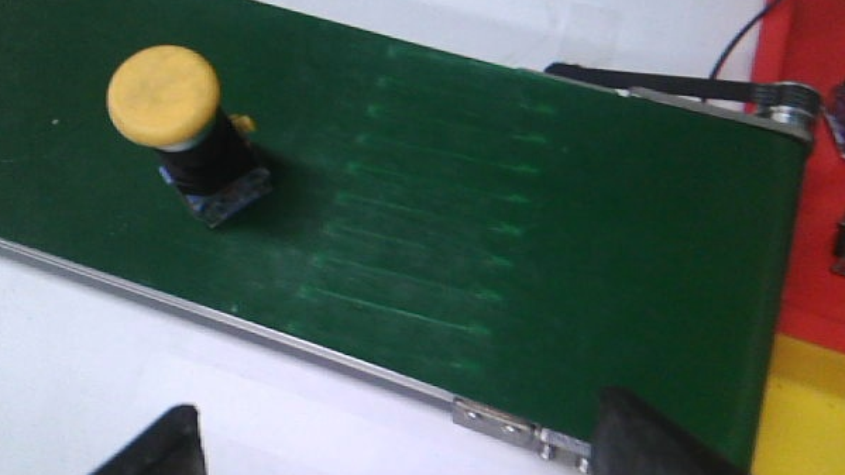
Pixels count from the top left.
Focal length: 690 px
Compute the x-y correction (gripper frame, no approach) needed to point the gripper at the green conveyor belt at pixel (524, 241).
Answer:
The gripper should go 0.051 m right and 0.023 m down.
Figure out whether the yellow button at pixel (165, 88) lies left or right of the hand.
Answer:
Left, I think.
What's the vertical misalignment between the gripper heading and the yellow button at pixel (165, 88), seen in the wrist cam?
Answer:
Go 0.043 m up.
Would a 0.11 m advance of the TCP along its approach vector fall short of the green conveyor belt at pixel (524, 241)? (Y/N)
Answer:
Y
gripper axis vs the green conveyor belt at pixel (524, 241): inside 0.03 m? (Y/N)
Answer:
N
